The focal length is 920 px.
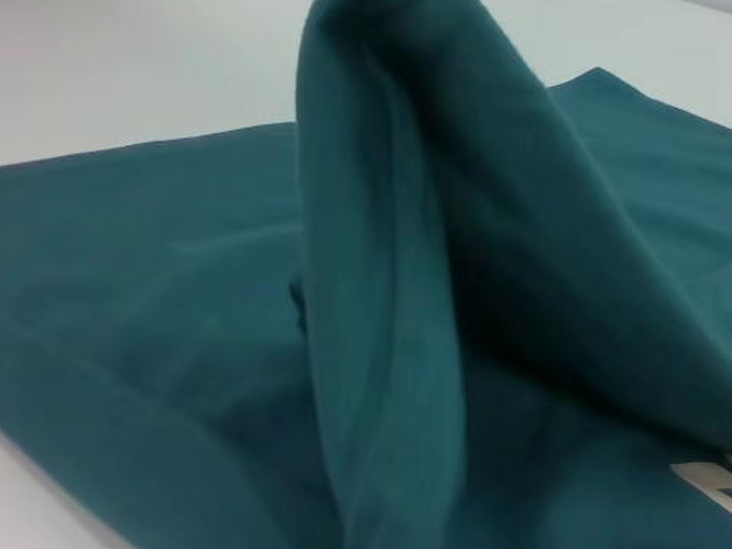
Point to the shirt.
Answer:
[393,275]

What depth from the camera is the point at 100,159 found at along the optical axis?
49.3 centimetres

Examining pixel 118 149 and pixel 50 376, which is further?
pixel 118 149

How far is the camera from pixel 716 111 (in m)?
0.664

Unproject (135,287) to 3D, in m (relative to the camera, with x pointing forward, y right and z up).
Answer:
(0.373, -0.093, -0.005)

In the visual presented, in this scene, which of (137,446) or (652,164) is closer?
(137,446)

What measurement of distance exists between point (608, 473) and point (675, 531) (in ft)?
0.090

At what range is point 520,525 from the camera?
0.883 feet

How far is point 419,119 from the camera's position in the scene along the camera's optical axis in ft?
0.912

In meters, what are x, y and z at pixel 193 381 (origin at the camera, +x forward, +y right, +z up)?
(0.318, -0.059, -0.037)

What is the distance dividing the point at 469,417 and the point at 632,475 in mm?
55

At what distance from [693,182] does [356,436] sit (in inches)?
13.31

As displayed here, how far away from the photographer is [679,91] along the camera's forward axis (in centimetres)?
70.3

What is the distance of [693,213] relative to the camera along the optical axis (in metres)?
0.490

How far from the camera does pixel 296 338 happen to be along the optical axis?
34.8 centimetres

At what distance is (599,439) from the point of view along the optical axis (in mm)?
308

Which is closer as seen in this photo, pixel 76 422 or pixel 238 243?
pixel 76 422

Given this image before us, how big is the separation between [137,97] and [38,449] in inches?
13.93
